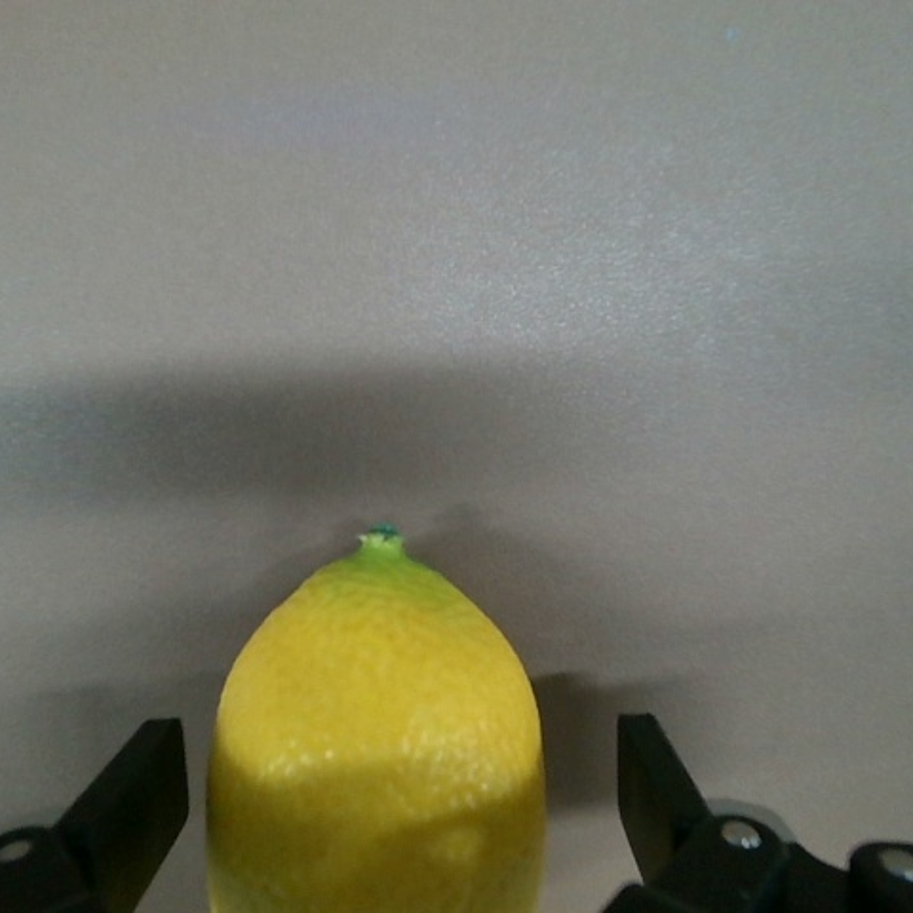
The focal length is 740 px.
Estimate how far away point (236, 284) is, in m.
0.155
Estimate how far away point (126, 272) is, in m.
0.154
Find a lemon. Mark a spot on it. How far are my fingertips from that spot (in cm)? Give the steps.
Where the fingertips would meet: pixel (403, 727), depth ≈ 16.4 cm
Lemon: pixel (377, 780), depth ≈ 11.3 cm
Ahead = object depth - fingertip depth = 11.3 - 16.4 = -5.1 cm
Right of the fingertips ≈ -0.1 cm
Down from the fingertips ≈ -1.0 cm
Straight-line distance = sqrt(ahead^2 + right^2 + down^2) = sqrt((-5.1)^2 + (-0.1)^2 + (-1.0)^2) = 5.2 cm
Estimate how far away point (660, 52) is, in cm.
14.9
